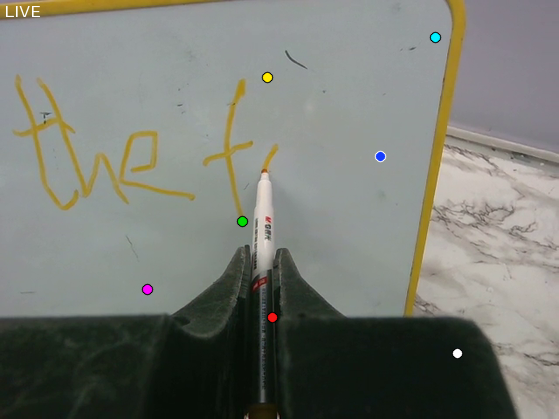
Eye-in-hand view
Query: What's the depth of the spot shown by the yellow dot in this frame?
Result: The spot shown by the yellow dot lies at roughly 16.4 cm from the camera.
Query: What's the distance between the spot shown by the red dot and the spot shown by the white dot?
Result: Measured point to point, the spot shown by the red dot and the spot shown by the white dot are 7.5 cm apart.
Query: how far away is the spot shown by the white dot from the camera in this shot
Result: From where the picture was taken, the spot shown by the white dot is about 3.1 cm away.
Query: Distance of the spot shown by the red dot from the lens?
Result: Seen from the camera, the spot shown by the red dot lies at a depth of 10.1 cm.
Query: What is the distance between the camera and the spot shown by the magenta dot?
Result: From the viewpoint of this photo, the spot shown by the magenta dot is 24.1 cm away.
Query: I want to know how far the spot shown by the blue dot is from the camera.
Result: From the lens, the spot shown by the blue dot is about 18.0 cm away.
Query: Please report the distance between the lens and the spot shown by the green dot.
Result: Relative to the camera, the spot shown by the green dot sits at a depth of 20.6 cm.
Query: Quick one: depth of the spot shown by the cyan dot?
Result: The distance between the lens and the spot shown by the cyan dot is 15.1 cm.
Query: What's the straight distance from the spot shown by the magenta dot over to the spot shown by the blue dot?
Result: The direct distance between the spot shown by the magenta dot and the spot shown by the blue dot works out to 18.0 cm.
